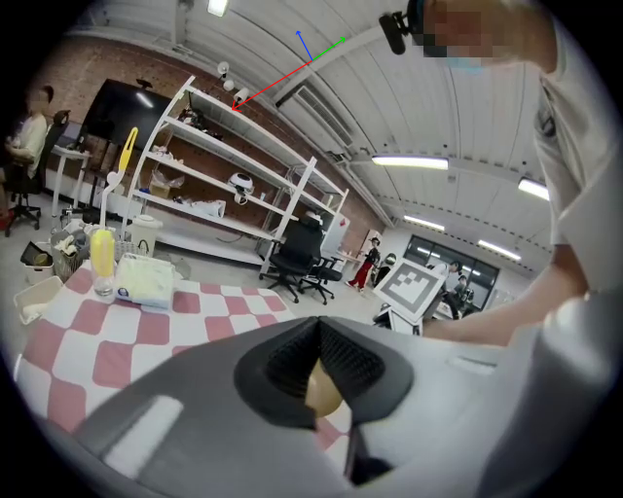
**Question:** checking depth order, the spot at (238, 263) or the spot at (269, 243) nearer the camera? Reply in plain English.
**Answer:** Between the spot at (238, 263) and the spot at (269, 243), the one that comes first in depth is the spot at (238, 263).

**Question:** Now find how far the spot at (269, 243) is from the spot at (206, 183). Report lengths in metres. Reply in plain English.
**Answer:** As the crow flies, the spot at (206, 183) to the spot at (269, 243) is 1.44 meters.

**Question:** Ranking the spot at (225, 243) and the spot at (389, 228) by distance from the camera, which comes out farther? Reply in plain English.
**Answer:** Checking the spot at (225, 243) against the spot at (389, 228), the farther from the camera turns out to be the spot at (389, 228).

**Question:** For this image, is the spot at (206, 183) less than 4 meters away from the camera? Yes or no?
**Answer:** Yes.

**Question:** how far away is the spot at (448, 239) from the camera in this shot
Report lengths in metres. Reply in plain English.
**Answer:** The estimated depth of the spot at (448, 239) from the camera is 4.26 meters.

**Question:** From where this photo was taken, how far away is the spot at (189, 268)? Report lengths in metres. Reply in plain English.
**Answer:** The distance between the lens and the spot at (189, 268) is 0.91 meters.

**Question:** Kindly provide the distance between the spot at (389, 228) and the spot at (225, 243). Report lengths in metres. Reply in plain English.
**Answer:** The direct distance between the spot at (389, 228) and the spot at (225, 243) works out to 5.78 meters.

